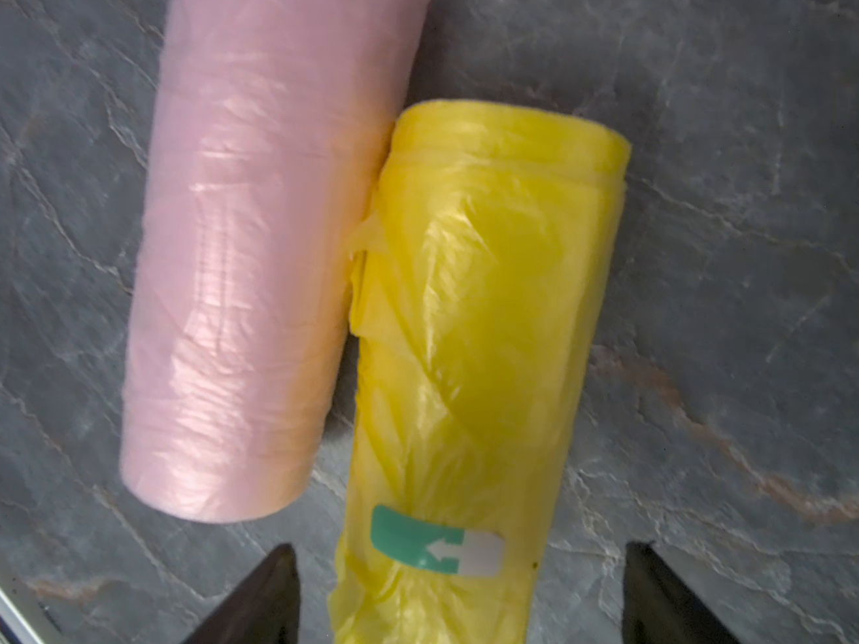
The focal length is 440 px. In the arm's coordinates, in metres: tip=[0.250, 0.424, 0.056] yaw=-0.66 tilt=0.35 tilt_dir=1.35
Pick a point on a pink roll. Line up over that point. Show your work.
Pink roll: at (260, 248)
Spot straight below the gripper: (456, 576)
Gap right in the image: about -0.042 m
Gap up in the image: about 0.065 m
Image right, in the arm's axes = (cos(yaw), sin(yaw)) = (cos(-0.66), sin(-0.66)) = (0.790, -0.613)
Image up, in the arm's axes = (-sin(yaw), cos(yaw)) = (0.613, 0.790)
Move = gap right * image right + gap up * image up = -0.042 * (0.790, -0.613) + 0.065 * (0.613, 0.790) = (0.007, 0.077) m
New position = tip + move = (0.250, 0.424) + (0.007, 0.077) = (0.257, 0.501) m
Length of the move = sqrt(0.007^2 + 0.077^2) = 0.077 m
Lined up before moving (within 0.02 m)? 0.077 >= 0.02, so no
